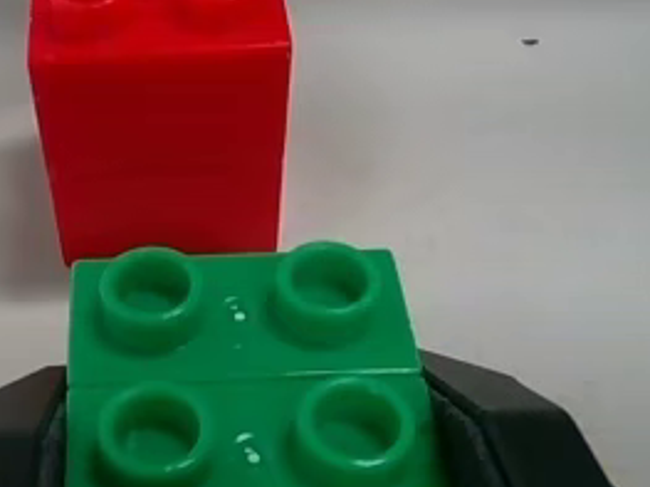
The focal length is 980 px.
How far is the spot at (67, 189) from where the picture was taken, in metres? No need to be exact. 0.11
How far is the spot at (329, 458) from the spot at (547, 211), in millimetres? 82
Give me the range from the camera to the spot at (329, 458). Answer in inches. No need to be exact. 3
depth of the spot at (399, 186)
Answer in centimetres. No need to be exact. 15
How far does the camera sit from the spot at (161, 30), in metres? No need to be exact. 0.11
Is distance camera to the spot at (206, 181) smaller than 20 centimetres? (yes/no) yes
